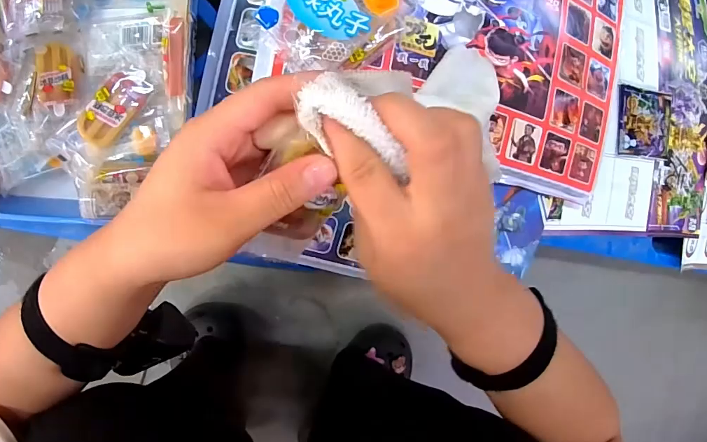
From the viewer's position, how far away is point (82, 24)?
29.8 centimetres

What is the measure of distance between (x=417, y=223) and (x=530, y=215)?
280 mm

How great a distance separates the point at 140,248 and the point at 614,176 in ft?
1.60

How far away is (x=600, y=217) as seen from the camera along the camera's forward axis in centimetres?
44.9

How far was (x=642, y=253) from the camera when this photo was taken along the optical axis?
1.581 ft

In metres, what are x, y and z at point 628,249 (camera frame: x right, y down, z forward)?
(0.360, 0.033, 0.474)

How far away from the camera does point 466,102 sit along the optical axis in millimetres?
323

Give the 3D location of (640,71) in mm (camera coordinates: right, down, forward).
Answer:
(351, -172, 406)

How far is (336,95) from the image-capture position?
0.554 feet

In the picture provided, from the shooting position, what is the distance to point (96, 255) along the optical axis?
0.18 m

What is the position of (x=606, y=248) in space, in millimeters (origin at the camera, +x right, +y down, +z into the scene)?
(319, 32, 468)

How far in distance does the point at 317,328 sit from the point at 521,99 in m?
0.40

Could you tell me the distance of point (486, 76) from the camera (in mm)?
322

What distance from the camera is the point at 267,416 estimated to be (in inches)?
24.65

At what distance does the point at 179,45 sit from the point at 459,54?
0.717 ft

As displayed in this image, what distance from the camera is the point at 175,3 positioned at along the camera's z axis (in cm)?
28.4

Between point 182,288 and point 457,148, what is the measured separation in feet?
1.49
